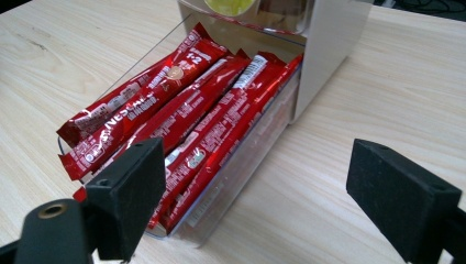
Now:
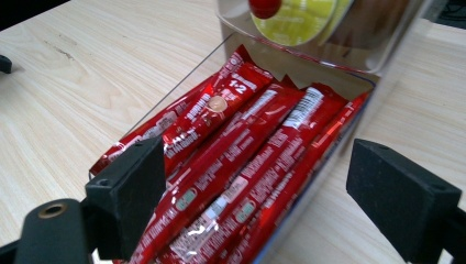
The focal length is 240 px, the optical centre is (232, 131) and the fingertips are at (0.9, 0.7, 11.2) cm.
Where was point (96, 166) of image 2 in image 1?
[62, 129]
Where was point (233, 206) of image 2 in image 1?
[185, 154]
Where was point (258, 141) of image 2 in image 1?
[209, 100]
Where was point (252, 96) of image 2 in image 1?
[207, 66]
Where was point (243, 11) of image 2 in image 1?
out of view
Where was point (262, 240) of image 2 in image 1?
[209, 179]
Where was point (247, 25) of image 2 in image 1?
[198, 1]
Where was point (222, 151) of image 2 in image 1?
[175, 108]
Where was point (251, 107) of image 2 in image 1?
[203, 73]
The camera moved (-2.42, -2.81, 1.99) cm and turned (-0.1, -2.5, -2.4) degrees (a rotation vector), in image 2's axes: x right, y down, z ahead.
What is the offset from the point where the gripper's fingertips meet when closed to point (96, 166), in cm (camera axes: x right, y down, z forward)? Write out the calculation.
In image 1: (62, 129)
Lens distortion: small
Corrected for the turn = (62, 129) rotated by (0.1, 2.5, 2.4) degrees = (77, 122)
Parallax in y = 122 − 166 = -44 px
Pixels from centre = 122 − 131 = -9 px
Depth = (focal length × move down − pixels from centre × move ahead) / parallax = (240 × (-2.81) − (-9) × 1.99) / (-44) = (-674.4 − (-17.91)) / (-44) = -656.49 / (-44) = 14.9 cm
Right of the camera ≈ -8.6 cm
Down from the camera ≈ 2.2 cm
Offset = (right, down, depth) − fingertips = (-8.6, 2.2, 14.9) − (0.9, 0.7, 11.2) = (-9.5, 1.5, 3.7) cm
Is that point where the fingertips would close? no
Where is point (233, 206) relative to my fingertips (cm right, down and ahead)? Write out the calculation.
In image 1: (185, 154)
Lens distortion: small
Corrected for the turn = (185, 154) rotated by (0.1, 2.5, 2.4) degrees = (195, 152)
Parallax in y = 152 − 206 = -54 px
Pixels from centre = 152 − 131 = 21 px
Depth = (focal length × move down − pixels from centre × move ahead) / parallax = (240 × (-2.81) − 21 × 1.99) / (-54) = (-674.4 − 41.79) / (-54) = -716.19 / (-54) = 13.3 cm
Right of the camera = (x − centre x) × depth / focal length = (233 − 232) × 13.3 / 240 = 0.1 cm
Down from the camera = (y − centre y) × depth / focal length = (206 − 131) × 13.3 / 240 = 4.2 cm
Offset = (right, down, depth) − fingertips = (0.1, 4.2, 13.3) − (0.9, 0.7, 11.2) = (-0.8, 3.5, 2.1) cm
Is that point where the fingertips would close? no
